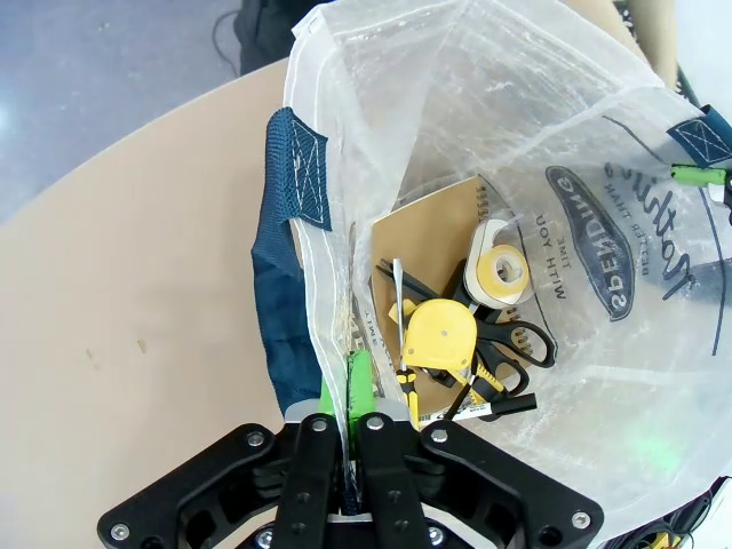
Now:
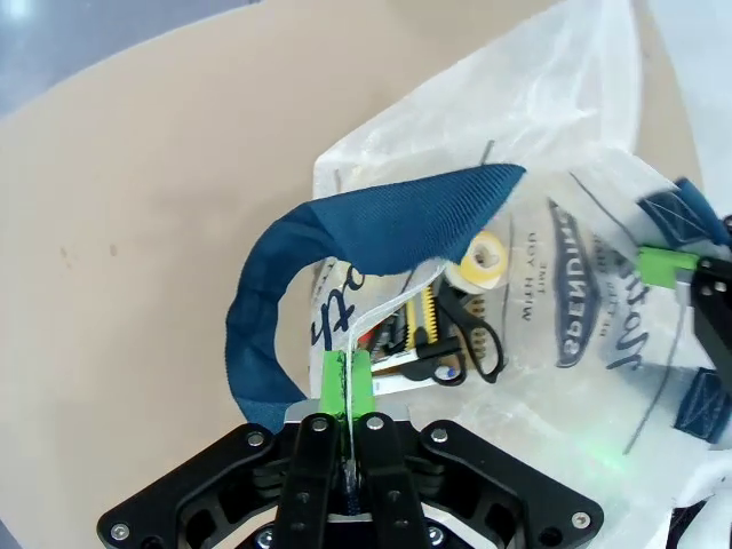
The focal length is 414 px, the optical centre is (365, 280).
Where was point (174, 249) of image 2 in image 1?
[207, 335]
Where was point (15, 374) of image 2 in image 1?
[56, 485]
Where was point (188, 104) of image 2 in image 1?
[195, 186]
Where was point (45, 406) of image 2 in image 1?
[94, 514]
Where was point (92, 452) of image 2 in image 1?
out of view
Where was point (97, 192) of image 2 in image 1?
[116, 288]
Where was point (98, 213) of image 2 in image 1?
[121, 309]
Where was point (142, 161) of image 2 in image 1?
[158, 250]
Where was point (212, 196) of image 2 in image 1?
[237, 275]
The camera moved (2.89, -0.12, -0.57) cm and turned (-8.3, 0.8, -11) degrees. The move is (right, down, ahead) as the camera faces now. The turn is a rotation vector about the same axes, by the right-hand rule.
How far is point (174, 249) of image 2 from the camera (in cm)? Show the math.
Match in image 1: (207, 335)
Lens distortion: too large to triangulate
Estimated depth: about 36.1 cm
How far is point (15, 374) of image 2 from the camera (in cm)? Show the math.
Match in image 1: (56, 485)
Lens distortion: too large to triangulate
Estimated depth: about 33.1 cm
